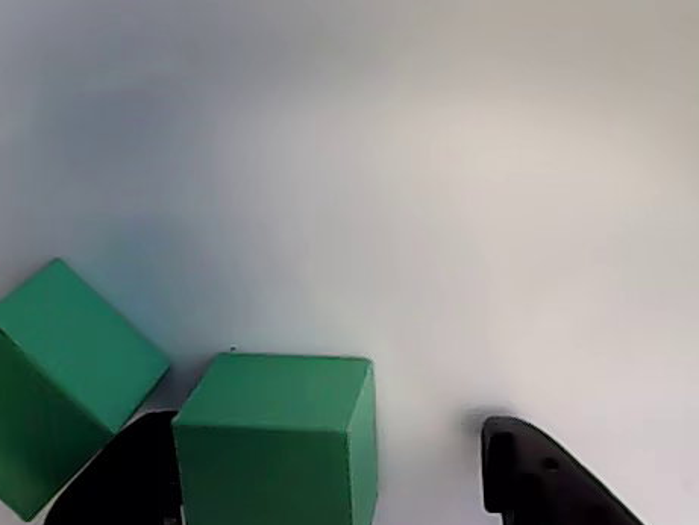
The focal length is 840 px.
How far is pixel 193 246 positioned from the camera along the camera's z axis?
0.12 m

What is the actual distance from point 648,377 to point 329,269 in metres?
0.05

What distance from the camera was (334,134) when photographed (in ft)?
0.35

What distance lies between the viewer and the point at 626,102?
9.9 centimetres

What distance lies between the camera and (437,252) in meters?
0.11

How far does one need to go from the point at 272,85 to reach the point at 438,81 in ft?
0.07

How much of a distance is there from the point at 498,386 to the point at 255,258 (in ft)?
0.12

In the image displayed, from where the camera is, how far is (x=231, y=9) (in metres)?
0.11

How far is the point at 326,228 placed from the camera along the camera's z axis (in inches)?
4.37

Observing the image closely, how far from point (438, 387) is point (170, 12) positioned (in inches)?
2.53

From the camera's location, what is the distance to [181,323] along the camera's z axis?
12.0cm

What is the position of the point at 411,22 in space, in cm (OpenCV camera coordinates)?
(0.8, -3.1, 10.2)

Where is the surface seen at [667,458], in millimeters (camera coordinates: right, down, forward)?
(46, 29, 111)

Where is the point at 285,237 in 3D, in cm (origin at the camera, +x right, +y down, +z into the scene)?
(-0.9, -0.3, 11.3)

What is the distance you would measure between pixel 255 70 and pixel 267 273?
28mm

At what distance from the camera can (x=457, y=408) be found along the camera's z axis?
0.379 ft

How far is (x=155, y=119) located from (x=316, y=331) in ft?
0.12

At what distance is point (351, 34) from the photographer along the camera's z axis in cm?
10.4
